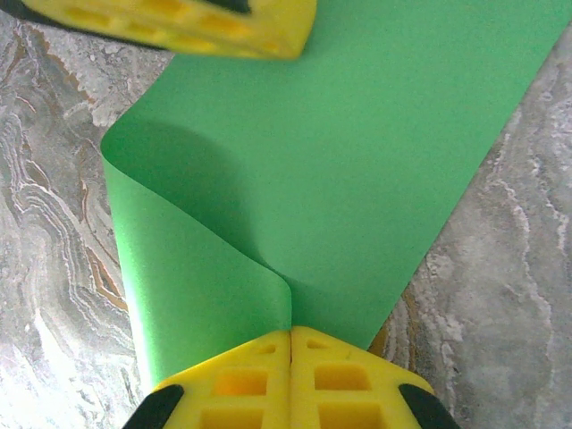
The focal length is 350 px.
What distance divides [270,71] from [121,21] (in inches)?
1.65

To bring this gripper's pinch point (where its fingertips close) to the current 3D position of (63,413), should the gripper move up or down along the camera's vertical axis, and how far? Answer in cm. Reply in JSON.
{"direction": "down", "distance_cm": 3.3}

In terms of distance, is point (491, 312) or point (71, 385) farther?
point (71, 385)

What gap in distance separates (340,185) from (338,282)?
0.087ft

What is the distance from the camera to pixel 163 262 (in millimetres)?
105

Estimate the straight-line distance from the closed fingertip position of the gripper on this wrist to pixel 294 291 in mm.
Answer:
15

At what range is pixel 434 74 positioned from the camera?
3.64 inches

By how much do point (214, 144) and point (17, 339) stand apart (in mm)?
106

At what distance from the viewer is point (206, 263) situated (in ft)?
0.337

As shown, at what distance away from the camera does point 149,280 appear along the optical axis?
105 mm

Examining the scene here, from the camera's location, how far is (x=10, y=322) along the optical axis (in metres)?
0.130

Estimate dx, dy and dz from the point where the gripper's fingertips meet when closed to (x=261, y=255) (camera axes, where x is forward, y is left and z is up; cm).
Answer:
(0.7, 0.8, 2.4)

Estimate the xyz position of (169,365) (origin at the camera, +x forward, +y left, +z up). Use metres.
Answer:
(0.100, 0.034, -0.044)

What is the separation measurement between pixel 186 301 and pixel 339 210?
5.2 cm

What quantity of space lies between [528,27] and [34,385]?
19.0cm

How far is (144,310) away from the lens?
0.104 m

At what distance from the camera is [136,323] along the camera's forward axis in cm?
10.6

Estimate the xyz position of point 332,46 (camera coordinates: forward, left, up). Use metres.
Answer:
(0.101, -0.013, 0.049)

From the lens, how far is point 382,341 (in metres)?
0.091

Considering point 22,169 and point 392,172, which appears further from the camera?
point 22,169

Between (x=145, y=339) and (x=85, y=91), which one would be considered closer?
(x=145, y=339)

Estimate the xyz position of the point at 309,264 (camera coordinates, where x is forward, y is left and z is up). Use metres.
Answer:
(0.096, -0.006, -0.014)

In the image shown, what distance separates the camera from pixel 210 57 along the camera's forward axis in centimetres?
11.0

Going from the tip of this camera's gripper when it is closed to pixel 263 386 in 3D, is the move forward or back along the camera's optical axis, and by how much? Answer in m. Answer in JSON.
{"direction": "back", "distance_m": 0.022}
